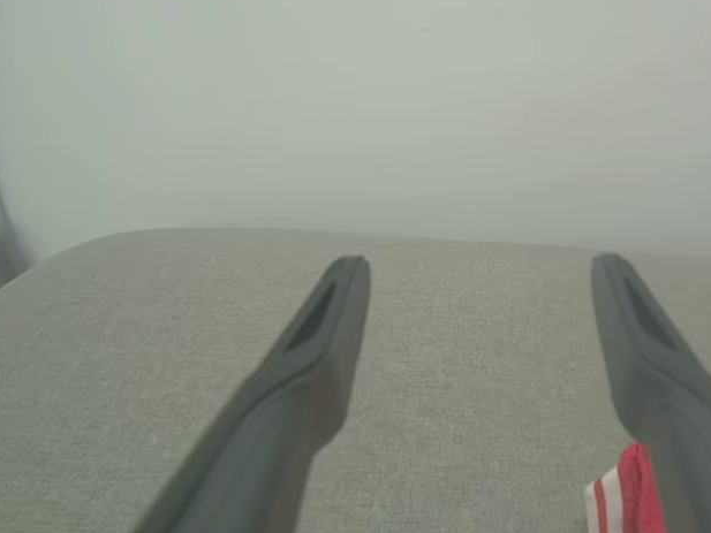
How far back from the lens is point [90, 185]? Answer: about 811 millimetres
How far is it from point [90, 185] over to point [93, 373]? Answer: about 507 millimetres
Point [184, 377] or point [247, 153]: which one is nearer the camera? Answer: point [184, 377]
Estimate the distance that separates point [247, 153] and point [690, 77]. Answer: about 526 millimetres
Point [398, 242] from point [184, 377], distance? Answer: about 217 millimetres
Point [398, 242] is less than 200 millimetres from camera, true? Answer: no
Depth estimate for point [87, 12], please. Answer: about 686 millimetres
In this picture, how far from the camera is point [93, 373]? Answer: about 368 millimetres
